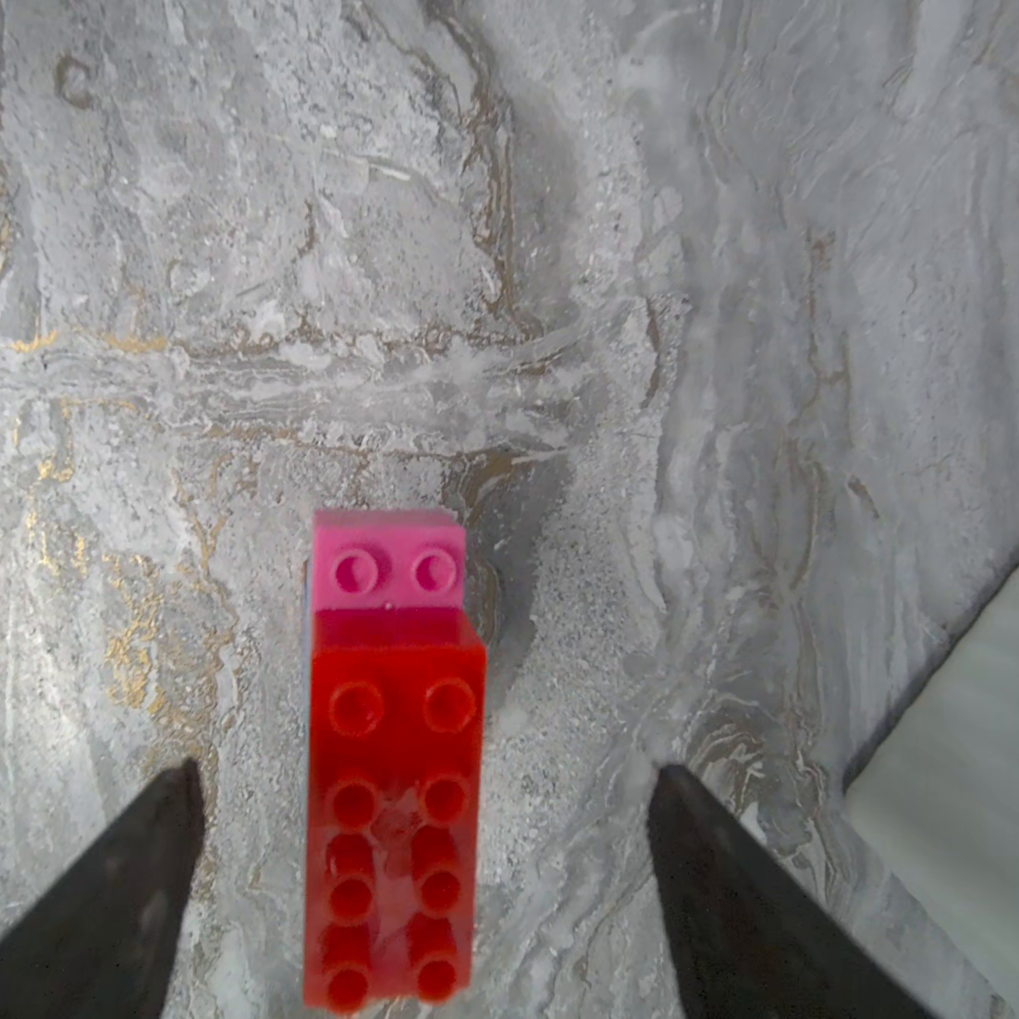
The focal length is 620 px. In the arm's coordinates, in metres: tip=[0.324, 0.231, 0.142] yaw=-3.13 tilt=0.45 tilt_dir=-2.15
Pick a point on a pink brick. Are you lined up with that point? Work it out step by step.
Pink brick: at (391, 558)
Going straight down, the gripper lands at: (413, 757)
Gap right in the image ≈ 0.000 m
Gap up in the image ≈ 0.028 m
Image right, in the arm's axes = (cos(yaw), sin(yaw)) = (cos(-3.13), sin(-3.13)) = (-1.000, -0.012)
Image up, in the arm's axes = (-sin(yaw), cos(yaw)) = (0.012, -1.000)
Move = gap right × image right + gap up × image up = 0.000 × (-1.000, -0.012) + 0.028 × (0.012, -1.000) = (0.000, -0.028) m
New position = tip + move = (0.324, 0.231) + (0.000, -0.028) = (0.324, 0.203) m
Length of the move = √(0.000² + (-0.028)²) = 0.028 m
Lined up (within 0.02 m)? 0.028 ≥ 0.02, so no
